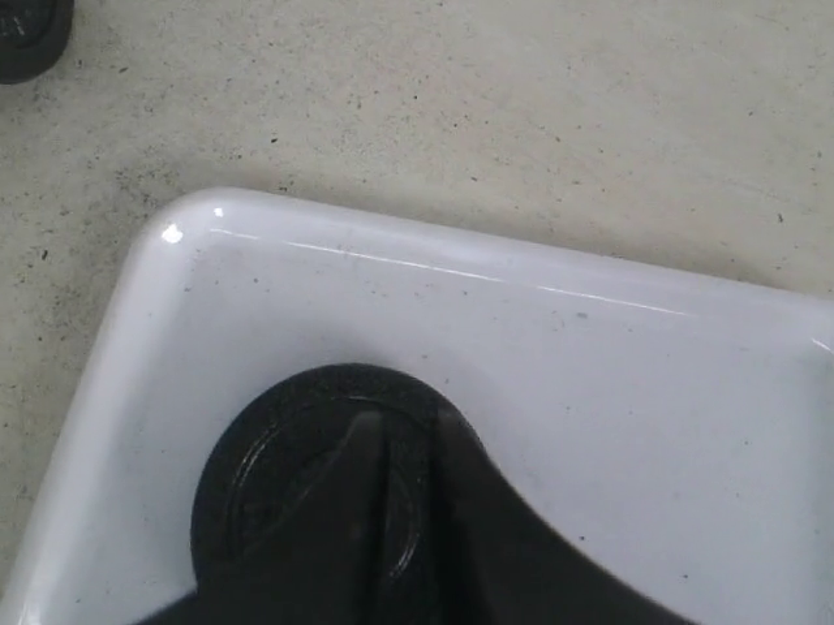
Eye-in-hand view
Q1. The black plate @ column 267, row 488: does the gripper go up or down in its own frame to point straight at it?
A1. down

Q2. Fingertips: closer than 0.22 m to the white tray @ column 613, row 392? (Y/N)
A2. Y

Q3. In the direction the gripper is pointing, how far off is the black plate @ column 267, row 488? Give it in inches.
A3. approximately 2.3 in

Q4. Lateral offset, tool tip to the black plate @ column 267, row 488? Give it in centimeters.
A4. left: 4.3 cm

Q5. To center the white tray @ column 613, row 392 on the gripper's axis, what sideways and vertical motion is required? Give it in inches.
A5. right: 2.7 in, down: 1.5 in

